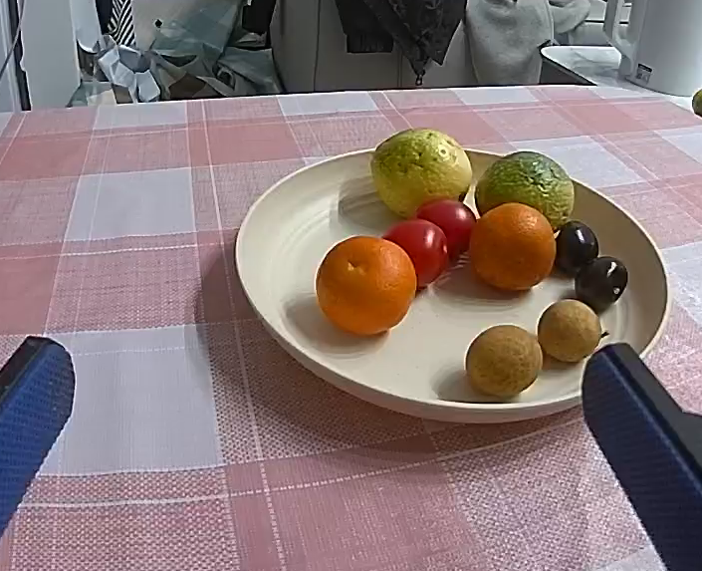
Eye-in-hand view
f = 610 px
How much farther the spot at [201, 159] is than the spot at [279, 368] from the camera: 14.1 centimetres.
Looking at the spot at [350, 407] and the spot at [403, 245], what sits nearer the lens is the spot at [350, 407].
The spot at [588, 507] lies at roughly 19.4 centimetres from the camera.
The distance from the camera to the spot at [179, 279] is 28.9 centimetres.
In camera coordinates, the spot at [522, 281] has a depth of 26.9 centimetres.
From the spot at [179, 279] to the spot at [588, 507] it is 20.8 centimetres.
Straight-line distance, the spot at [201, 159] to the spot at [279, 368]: 19.5 centimetres.
